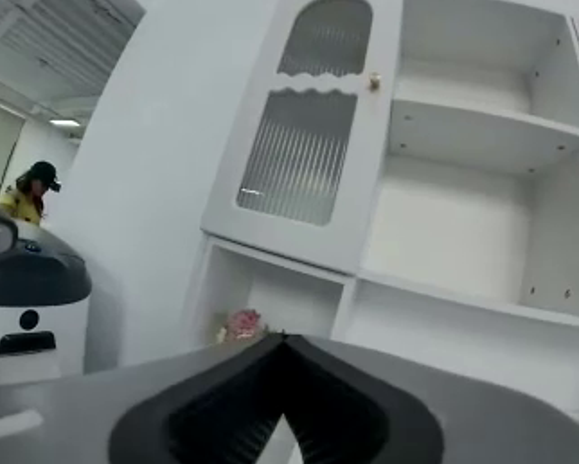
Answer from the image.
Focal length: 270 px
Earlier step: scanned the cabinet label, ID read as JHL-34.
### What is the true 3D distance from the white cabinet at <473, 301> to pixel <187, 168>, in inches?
A straight line from the white cabinet at <473, 301> to pixel <187, 168> would be 33.0 inches long.

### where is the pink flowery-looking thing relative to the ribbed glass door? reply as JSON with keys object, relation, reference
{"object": "pink flowery-looking thing", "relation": "under", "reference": "ribbed glass door"}

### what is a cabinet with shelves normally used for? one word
Storage

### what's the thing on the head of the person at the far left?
It's a black cap.

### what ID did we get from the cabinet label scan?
The cabinet label ID was JHL-34.

